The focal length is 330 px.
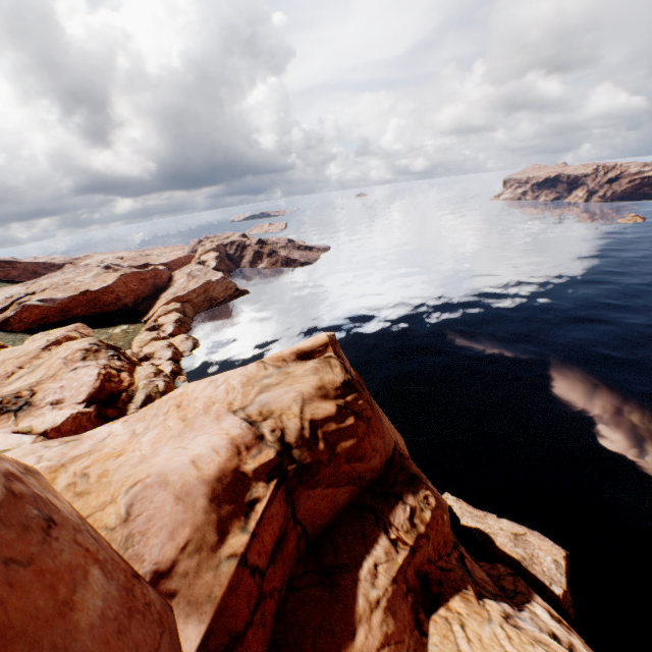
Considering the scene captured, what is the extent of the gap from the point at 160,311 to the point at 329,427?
233 ft

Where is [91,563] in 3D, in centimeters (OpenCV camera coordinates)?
(-313, 318, 435)

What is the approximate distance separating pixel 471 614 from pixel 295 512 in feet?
23.8

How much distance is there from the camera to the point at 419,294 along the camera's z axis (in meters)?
75.1

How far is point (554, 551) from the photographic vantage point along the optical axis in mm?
24109

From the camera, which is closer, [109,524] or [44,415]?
[109,524]

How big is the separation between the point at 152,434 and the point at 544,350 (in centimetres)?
5332

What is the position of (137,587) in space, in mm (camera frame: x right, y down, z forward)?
(-2955, 4086, 5098)

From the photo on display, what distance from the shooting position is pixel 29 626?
286 centimetres

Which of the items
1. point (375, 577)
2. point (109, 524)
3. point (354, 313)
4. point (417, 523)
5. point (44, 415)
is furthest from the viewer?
point (354, 313)

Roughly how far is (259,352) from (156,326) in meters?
26.4

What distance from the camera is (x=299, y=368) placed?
17.1 m

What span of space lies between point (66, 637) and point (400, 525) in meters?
12.5

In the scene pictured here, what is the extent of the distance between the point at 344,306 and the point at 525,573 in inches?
2277

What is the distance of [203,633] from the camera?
8.00 meters

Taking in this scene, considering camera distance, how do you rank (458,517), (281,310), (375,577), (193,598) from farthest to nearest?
(281,310), (458,517), (375,577), (193,598)

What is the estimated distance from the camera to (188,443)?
41.0ft

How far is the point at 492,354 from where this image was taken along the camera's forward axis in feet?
164

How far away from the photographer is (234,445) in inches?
480

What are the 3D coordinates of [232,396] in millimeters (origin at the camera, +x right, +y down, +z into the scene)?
(-4349, 3304, 15211)

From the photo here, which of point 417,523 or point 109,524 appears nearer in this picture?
point 109,524

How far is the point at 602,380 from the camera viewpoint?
41406 mm

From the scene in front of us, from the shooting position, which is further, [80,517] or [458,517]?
[458,517]
